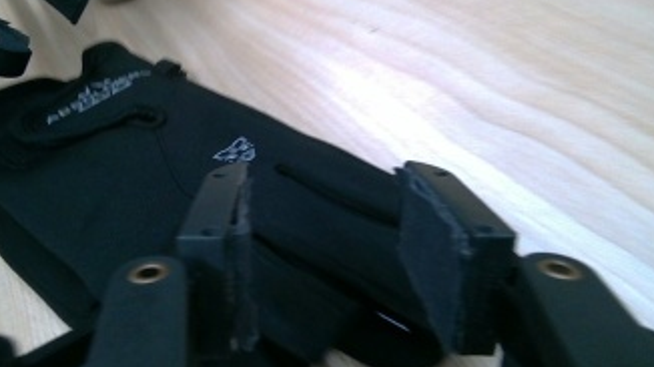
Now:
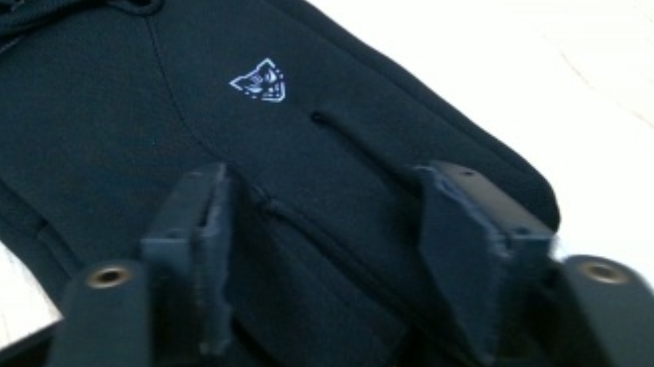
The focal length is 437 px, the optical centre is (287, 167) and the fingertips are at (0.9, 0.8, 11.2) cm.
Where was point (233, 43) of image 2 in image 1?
[215, 132]
